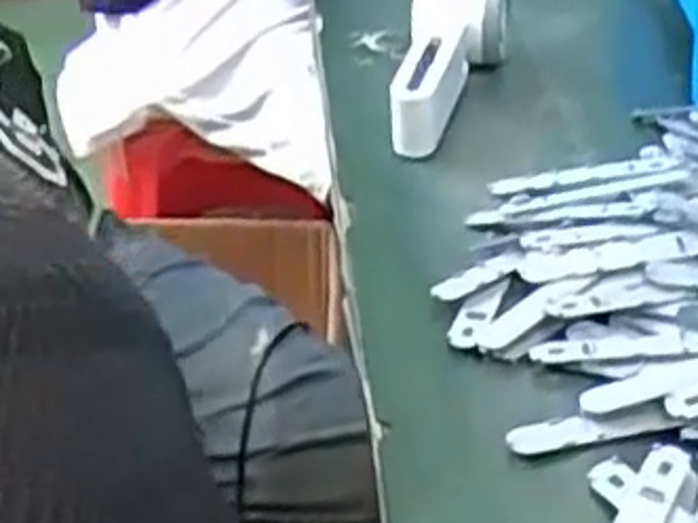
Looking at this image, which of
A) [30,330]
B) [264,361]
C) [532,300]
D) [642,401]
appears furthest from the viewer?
[264,361]

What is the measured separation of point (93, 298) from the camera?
0.270 m

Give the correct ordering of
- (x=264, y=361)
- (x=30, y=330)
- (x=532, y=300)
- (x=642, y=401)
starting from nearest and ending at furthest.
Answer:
(x=30, y=330), (x=642, y=401), (x=532, y=300), (x=264, y=361)

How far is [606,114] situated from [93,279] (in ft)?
1.639

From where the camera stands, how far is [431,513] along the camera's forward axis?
45.5 centimetres

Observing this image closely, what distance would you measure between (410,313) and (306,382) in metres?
0.265

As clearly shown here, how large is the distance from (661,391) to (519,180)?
193 millimetres

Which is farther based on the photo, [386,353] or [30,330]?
[386,353]

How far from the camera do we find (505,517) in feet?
1.482

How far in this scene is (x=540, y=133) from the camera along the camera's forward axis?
70.0cm

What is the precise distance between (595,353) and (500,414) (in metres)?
0.050

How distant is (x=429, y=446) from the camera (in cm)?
48.7

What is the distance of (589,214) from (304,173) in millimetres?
698

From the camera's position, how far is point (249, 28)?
54.23 inches

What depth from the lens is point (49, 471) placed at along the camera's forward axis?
0.803 ft

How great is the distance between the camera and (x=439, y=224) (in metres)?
0.616

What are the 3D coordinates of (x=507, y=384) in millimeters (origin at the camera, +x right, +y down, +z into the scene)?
(65, 50, 515)

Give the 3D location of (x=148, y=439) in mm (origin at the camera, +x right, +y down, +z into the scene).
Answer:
(-41, 36, 265)

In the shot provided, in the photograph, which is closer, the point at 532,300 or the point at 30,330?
the point at 30,330

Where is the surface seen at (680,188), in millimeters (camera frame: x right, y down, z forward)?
(164, -36, 616)

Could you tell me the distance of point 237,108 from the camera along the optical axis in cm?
133.1

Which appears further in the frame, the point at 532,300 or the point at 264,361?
the point at 264,361

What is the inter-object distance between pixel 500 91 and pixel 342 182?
15.1 cm
